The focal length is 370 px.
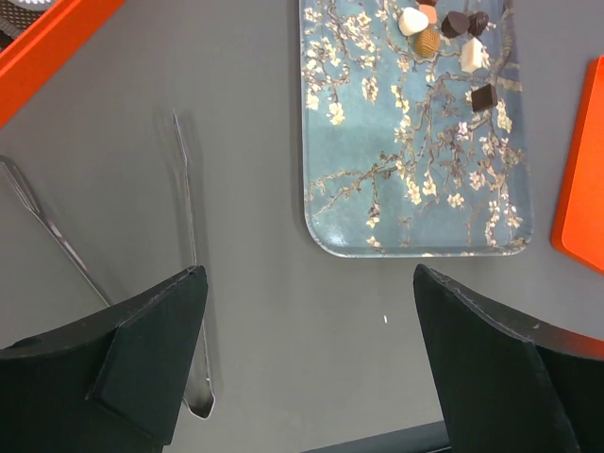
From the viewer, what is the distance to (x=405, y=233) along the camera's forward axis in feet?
1.368

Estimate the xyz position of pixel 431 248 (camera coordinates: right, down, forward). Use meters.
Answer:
(0.144, 0.025, 0.425)

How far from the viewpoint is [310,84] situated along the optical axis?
0.398 m

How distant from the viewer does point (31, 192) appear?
308 mm

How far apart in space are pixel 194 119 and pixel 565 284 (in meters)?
0.514

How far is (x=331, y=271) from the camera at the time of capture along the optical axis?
38.7cm

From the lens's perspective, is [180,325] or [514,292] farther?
[514,292]

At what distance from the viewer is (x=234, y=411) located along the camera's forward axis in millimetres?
341

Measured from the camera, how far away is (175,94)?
35.5 centimetres

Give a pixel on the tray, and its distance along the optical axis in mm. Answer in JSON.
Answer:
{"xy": [416, 189], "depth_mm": 428}

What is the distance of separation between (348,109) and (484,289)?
272mm

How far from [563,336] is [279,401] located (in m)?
0.322

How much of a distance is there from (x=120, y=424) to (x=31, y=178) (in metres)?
0.307

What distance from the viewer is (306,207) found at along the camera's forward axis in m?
0.375

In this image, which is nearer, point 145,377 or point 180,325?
point 145,377

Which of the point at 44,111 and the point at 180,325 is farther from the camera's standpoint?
the point at 44,111

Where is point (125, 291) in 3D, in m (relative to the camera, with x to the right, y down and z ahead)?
(-0.160, 0.056, 0.322)

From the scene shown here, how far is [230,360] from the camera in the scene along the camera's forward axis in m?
0.345
